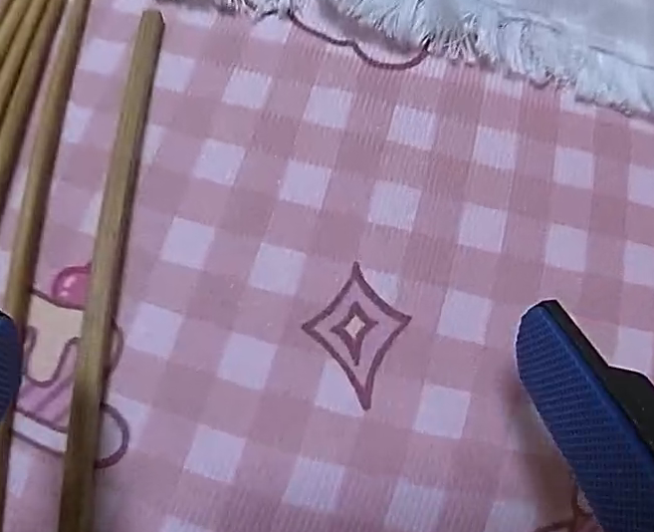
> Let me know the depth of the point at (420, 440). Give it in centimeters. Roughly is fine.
About 14 centimeters from the camera.
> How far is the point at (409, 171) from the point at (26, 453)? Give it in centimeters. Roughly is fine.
The distance is about 13 centimeters.
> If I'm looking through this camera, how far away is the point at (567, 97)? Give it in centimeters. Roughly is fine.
Estimated at 17 centimeters.
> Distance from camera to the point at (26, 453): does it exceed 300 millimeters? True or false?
False
